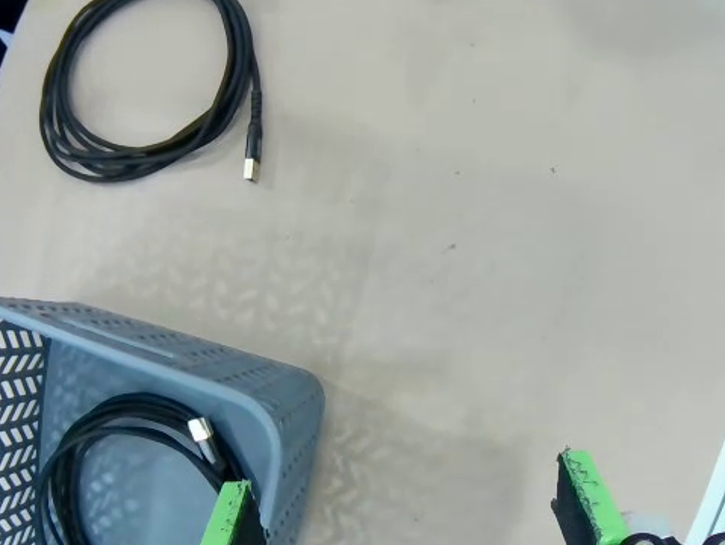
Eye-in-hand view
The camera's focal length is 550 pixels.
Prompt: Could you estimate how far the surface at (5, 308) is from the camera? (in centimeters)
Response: Approximately 21.7 centimeters.

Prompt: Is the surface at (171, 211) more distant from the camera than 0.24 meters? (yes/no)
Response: Yes.

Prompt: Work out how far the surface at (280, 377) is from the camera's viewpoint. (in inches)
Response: Approximately 11.0 inches.

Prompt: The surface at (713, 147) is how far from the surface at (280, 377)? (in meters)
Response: Approximately 0.302 meters.

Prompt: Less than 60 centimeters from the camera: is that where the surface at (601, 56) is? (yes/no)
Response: Yes.

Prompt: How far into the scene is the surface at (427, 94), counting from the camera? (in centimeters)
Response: Approximately 32.1 centimeters.

